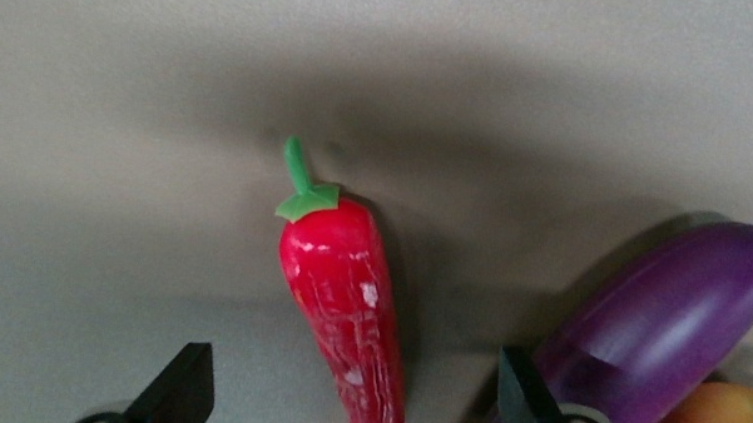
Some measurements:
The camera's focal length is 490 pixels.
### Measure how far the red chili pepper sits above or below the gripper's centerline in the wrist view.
15 millimeters up

